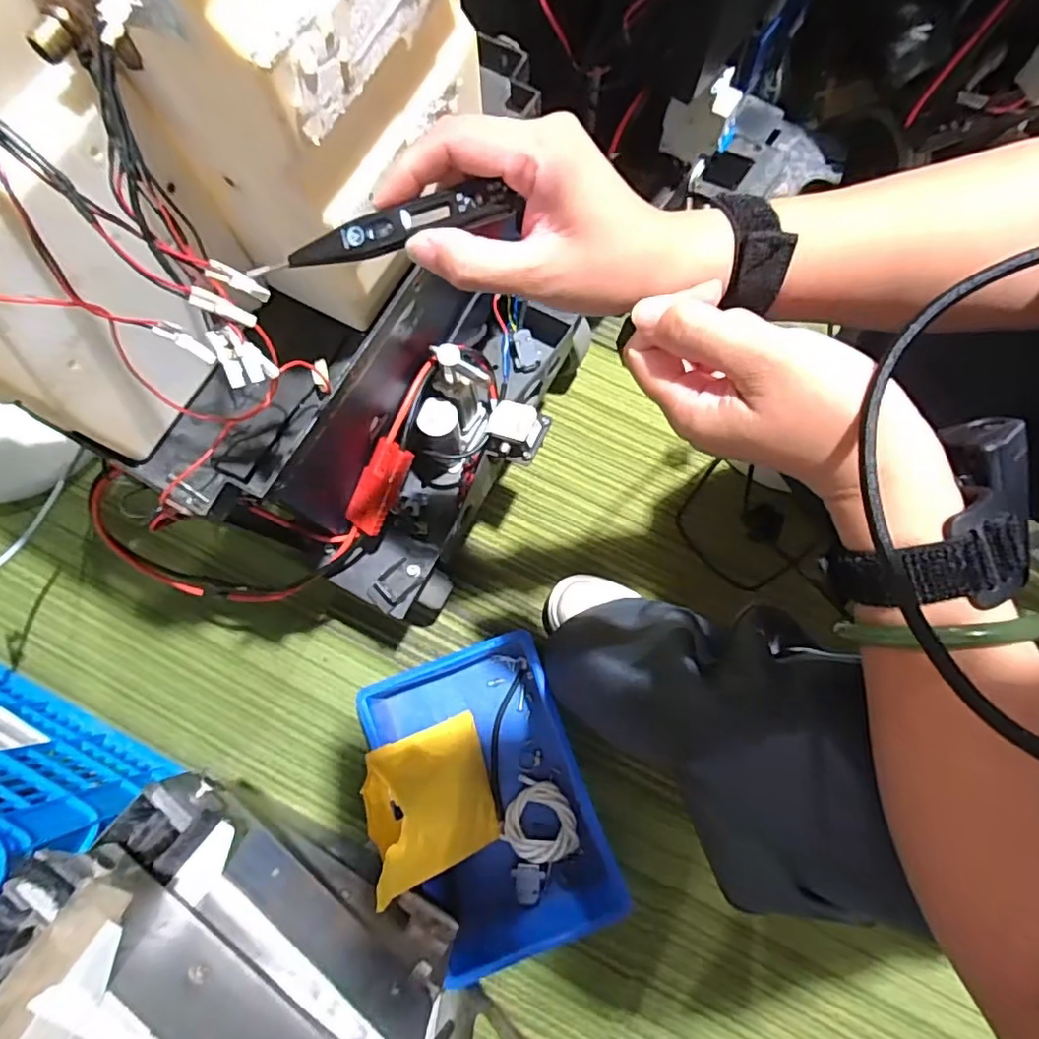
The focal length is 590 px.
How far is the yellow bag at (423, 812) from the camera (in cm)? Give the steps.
Opposite edges: (469, 712), (378, 911)
Physical size ≈ 22.6 cm
Apparent size = √((469 - 378)² + (911 - 712)²) = 219 px
Distance from the camera = focal length · physical size / apparent size = 590 · 22.6 / 219 = 60.9 cm
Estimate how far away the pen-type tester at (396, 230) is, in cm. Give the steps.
Opposite edges: (254, 279), (514, 191)
Physical size ≈ 11.5 cm
Apparent size = √((514 - 254)² + (279 - 191)²) = 274 px
Distance from the camera = focal length · physical size / apparent size = 590 · 11.5 / 274 = 24.8 cm
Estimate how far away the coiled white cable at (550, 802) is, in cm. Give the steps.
Opposite edges: (539, 781), (539, 864)
Physical size ≈ 9.3 cm
Apparent size = 864 - 781 = 83 px
Distance from the camera = focal length · physical size / apparent size = 590 · 9.3 / 83 = 66.1 cm
